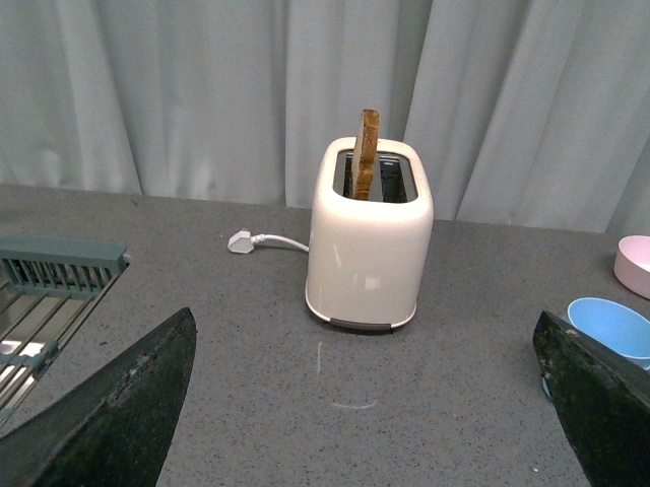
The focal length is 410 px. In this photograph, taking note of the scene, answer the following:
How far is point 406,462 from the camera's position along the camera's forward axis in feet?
1.176

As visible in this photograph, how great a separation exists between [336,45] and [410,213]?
32.6 cm

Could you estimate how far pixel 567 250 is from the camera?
26.19 inches

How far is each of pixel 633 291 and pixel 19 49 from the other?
99.0 cm

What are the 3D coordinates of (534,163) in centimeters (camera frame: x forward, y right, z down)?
(65.3, 34.1, -13.9)

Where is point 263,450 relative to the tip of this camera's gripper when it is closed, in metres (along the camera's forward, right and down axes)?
(0.257, -0.064, 0.161)

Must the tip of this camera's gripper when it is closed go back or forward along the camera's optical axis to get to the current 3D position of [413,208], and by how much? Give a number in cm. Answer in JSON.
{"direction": "forward", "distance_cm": 30.1}

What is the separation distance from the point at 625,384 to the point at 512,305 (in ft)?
1.673

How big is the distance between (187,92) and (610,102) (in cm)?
64.5

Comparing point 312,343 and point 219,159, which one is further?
point 219,159

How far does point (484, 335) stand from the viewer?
1.612 feet

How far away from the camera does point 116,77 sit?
2.106 feet

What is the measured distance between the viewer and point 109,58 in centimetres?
62.3

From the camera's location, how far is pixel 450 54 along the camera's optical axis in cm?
56.4

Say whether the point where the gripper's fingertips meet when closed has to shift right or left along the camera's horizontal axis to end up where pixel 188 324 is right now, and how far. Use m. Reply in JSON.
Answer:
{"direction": "left", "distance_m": 0.042}

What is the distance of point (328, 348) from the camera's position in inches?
18.12

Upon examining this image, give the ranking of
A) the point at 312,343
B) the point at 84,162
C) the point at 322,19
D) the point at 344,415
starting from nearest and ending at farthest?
1. the point at 344,415
2. the point at 312,343
3. the point at 322,19
4. the point at 84,162

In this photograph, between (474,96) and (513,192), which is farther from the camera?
(513,192)

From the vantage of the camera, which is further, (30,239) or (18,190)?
(18,190)

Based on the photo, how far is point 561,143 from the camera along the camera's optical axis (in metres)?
0.633

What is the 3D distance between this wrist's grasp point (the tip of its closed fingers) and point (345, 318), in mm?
368

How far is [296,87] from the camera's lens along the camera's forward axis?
2.024 feet

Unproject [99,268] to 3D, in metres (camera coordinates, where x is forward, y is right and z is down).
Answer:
(0.586, -0.328, 0.028)

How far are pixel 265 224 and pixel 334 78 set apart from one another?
0.254 metres

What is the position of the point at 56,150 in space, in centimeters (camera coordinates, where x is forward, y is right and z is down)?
(72.4, -48.3, -17.8)

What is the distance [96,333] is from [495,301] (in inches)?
19.67

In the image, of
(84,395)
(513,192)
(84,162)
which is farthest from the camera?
(84,162)
